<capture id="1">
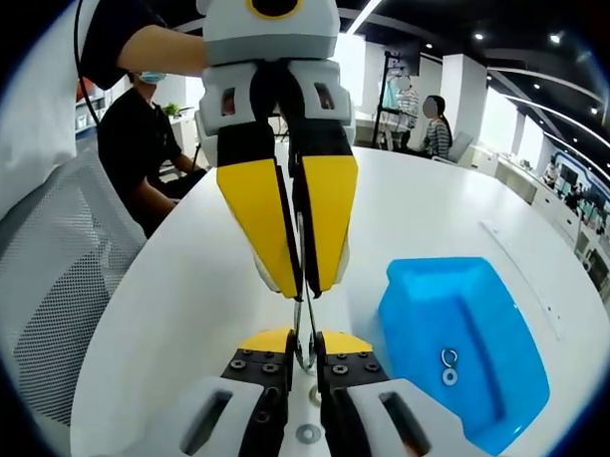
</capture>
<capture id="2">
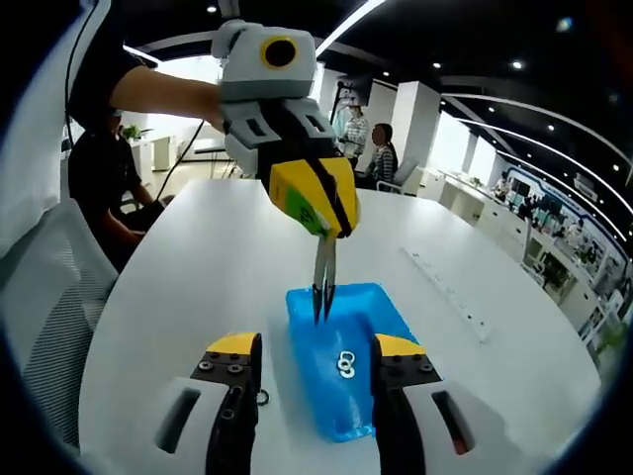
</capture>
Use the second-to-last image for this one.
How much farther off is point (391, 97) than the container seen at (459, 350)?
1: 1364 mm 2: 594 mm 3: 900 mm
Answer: 1: 1364 mm
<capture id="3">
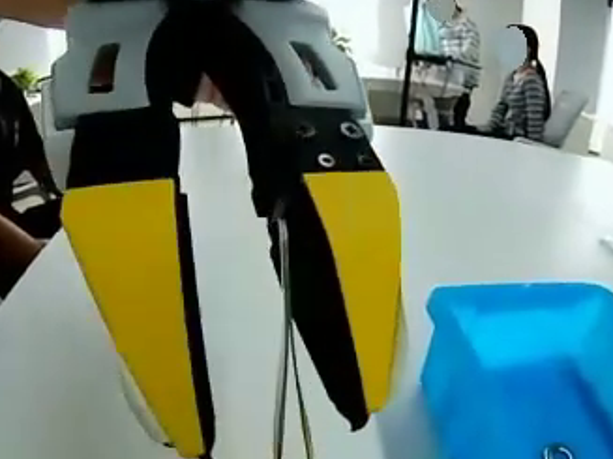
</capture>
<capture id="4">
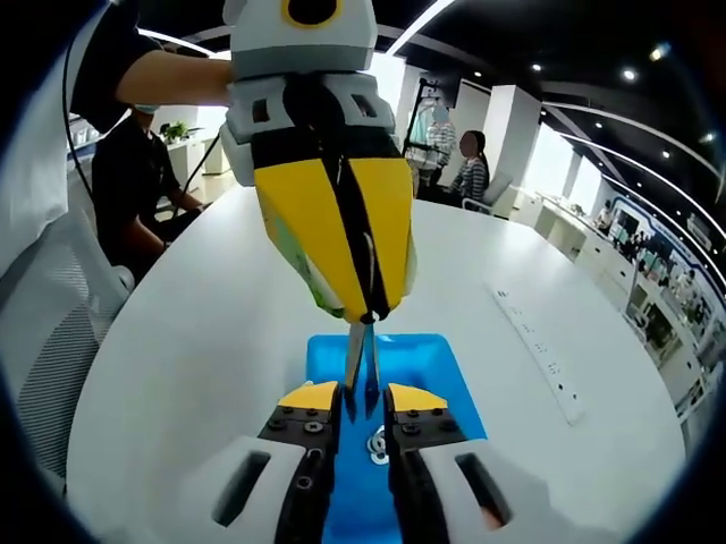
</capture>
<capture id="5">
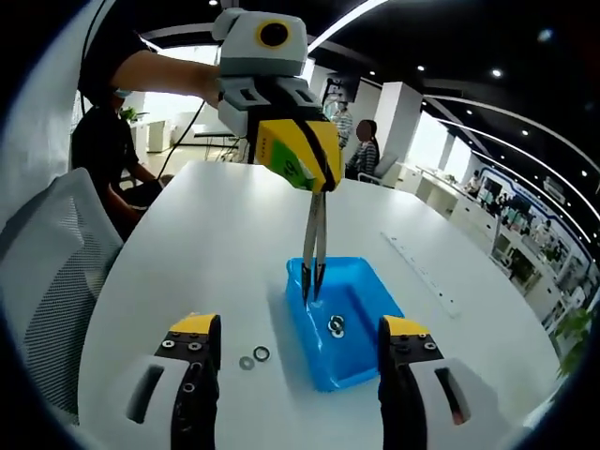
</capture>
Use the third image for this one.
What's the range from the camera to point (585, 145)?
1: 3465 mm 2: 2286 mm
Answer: 1: 3465 mm
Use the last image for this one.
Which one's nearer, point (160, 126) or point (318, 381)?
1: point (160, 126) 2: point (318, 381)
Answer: 2: point (318, 381)
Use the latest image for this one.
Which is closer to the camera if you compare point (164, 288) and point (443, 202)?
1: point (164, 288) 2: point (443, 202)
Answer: 1: point (164, 288)
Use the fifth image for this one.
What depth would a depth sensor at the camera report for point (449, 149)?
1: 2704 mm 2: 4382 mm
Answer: 2: 4382 mm
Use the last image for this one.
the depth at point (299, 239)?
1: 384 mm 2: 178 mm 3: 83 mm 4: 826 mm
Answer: 1: 384 mm
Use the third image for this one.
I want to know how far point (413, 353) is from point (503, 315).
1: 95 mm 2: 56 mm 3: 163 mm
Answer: 2: 56 mm
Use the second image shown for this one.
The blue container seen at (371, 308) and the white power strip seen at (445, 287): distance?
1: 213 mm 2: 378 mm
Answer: 1: 213 mm
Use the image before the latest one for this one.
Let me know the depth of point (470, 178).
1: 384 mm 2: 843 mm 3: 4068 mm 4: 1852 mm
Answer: 4: 1852 mm
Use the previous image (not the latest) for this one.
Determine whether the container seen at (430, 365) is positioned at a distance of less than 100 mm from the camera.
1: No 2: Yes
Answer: 1: No
